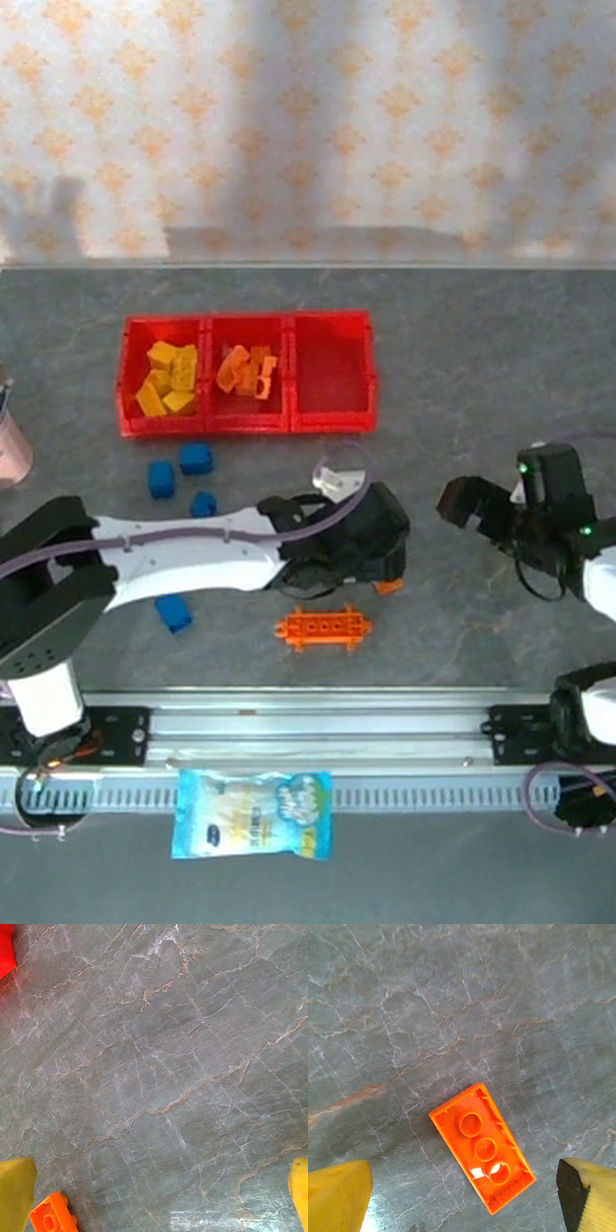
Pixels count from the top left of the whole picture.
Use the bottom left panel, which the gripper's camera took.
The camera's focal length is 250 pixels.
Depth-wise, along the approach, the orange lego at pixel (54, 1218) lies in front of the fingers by 5.0 cm.
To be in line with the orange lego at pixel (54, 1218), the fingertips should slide 8.0 cm left.
